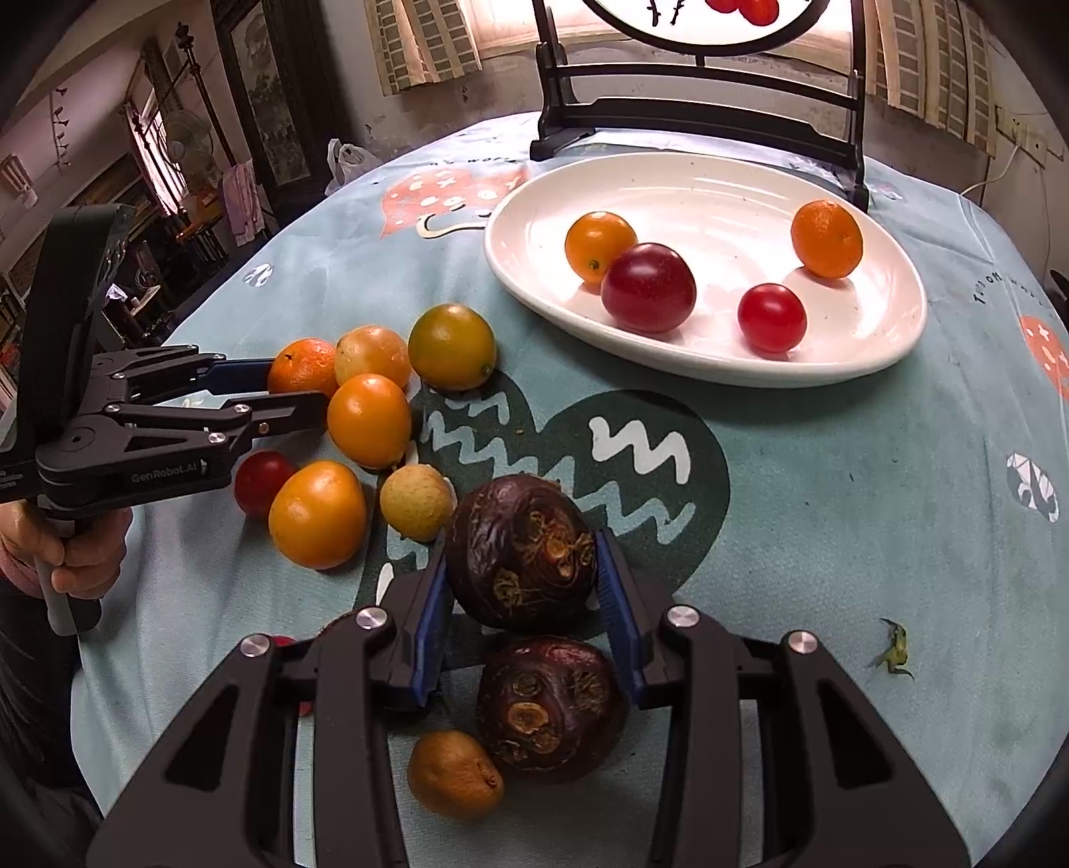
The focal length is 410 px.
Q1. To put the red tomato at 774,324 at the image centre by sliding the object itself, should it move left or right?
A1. left

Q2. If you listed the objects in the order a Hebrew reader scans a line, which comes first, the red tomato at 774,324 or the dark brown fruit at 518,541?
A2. the red tomato

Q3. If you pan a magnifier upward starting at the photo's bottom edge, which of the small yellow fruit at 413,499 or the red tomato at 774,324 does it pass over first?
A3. the small yellow fruit

